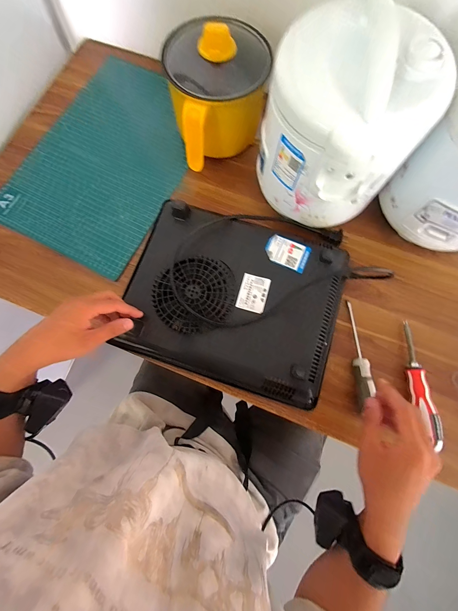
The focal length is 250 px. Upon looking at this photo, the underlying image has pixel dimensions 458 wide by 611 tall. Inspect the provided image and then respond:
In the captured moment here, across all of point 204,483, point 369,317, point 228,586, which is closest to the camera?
point 228,586

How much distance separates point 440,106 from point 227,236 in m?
0.30

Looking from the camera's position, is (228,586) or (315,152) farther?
(315,152)

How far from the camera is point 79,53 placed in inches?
22.89

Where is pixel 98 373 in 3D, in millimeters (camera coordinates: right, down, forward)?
(-583, 302, 1110)

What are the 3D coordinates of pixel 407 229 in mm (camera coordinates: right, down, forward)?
(302, -128, 421)

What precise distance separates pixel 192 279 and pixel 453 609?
151.0 centimetres

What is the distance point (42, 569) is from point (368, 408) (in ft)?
1.11

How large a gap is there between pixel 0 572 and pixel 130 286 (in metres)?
0.32

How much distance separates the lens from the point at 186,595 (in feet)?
0.67

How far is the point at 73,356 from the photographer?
0.31m

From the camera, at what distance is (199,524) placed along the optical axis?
0.28 m

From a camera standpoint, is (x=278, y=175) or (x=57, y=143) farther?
(x=57, y=143)

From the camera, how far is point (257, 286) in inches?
14.89

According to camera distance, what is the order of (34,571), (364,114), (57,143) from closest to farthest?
1. (34,571)
2. (364,114)
3. (57,143)

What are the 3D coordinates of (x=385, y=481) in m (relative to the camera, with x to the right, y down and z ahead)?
(0.168, 0.190, 0.269)

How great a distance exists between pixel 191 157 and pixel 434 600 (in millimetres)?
1639

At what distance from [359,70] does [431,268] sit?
365 millimetres

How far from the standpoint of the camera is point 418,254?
46.7 cm

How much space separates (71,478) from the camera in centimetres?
26.1

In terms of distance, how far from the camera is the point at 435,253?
47.0 cm

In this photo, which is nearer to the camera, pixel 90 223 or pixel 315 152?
pixel 315 152

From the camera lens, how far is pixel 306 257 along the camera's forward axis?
38.6cm
